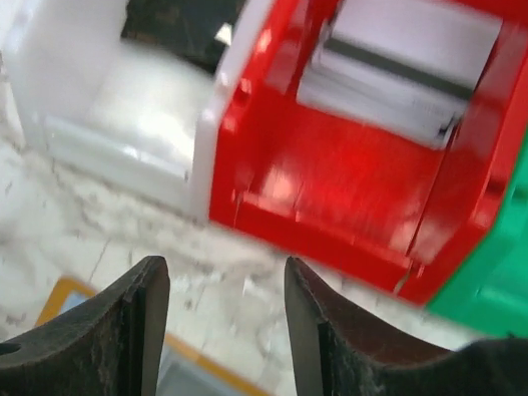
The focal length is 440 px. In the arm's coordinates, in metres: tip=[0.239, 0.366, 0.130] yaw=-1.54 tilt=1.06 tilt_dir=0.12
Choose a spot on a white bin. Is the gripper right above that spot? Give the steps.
White bin: pixel (120, 106)
Where the gripper would land: (261, 277)
Gap right in the picture ≈ -0.092 m
Gap up in the picture ≈ 0.113 m
Picture right, in the arm's axes = (cos(yaw), sin(yaw)) = (cos(-1.54), sin(-1.54)) = (0.031, -1.000)
Picture up, in the arm's axes = (-sin(yaw), cos(yaw)) = (1.000, 0.031)
Move = gap right × picture right + gap up × picture up = -0.092 × (0.031, -1.000) + 0.113 × (1.000, 0.031) = (0.110, 0.096) m
Goal = tip + move = (0.239, 0.366) + (0.110, 0.096) = (0.349, 0.462) m
Length of the move = √(0.110² + 0.096²) = 0.146 m
Lined up (within 0.02 m)? 0.146 ≥ 0.02, so no
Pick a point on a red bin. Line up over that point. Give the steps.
Red bin: pixel (374, 204)
Where the gripper would land: (261, 277)
Gap right in the picture ≈ 0.067 m
Gap up in the picture ≈ 0.042 m
Picture right, in the arm's axes = (cos(yaw), sin(yaw)) = (cos(-1.54), sin(-1.54)) = (0.031, -1.000)
Picture up, in the arm's axes = (-sin(yaw), cos(yaw)) = (1.000, 0.031)
Move = gap right × picture right + gap up × picture up = 0.067 × (0.031, -1.000) + 0.042 × (1.000, 0.031) = (0.044, -0.066) m
Goal = tip + move = (0.239, 0.366) + (0.044, -0.066) = (0.283, 0.300) m
Length of the move = √(0.044² + (-0.066)²) = 0.079 m
Lined up to begin with (within 0.02 m)? 0.079 ≥ 0.02, so no
